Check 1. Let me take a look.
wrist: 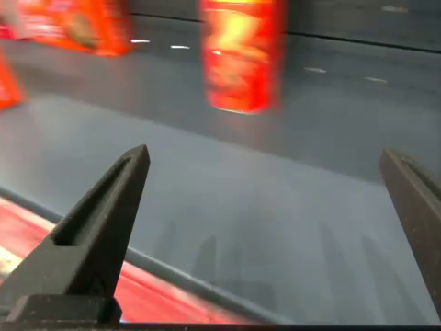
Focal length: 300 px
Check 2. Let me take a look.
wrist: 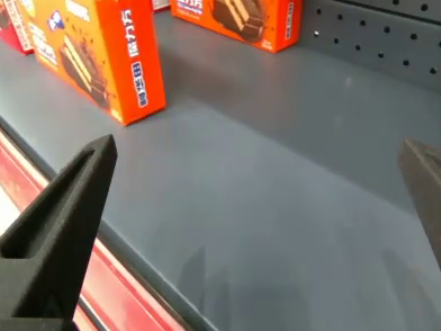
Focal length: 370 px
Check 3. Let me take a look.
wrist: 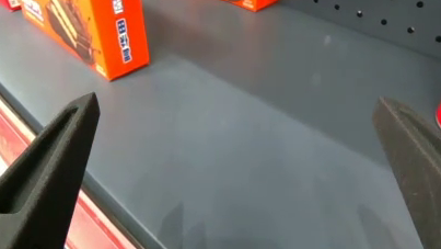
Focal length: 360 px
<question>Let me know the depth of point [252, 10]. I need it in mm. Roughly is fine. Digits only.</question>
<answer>399</answer>
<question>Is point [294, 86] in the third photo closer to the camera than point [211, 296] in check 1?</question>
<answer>No.</answer>
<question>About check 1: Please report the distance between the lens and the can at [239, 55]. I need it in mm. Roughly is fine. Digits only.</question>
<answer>284</answer>
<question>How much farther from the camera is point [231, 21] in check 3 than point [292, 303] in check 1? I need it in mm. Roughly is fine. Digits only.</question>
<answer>210</answer>
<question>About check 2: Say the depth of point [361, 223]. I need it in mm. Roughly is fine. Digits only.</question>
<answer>226</answer>
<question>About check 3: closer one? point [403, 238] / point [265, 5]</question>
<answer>point [403, 238]</answer>
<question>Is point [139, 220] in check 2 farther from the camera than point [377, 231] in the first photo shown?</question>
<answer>Yes.</answer>
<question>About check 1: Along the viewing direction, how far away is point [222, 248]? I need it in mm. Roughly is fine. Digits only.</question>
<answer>201</answer>
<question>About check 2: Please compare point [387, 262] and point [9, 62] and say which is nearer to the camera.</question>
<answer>point [387, 262]</answer>
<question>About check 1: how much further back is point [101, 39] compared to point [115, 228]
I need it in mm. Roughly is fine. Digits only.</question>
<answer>350</answer>
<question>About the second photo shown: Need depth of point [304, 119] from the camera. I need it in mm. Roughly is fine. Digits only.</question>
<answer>303</answer>
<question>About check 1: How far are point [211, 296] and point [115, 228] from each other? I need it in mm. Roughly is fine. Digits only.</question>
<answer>107</answer>
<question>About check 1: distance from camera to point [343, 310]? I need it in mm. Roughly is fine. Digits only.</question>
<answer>165</answer>
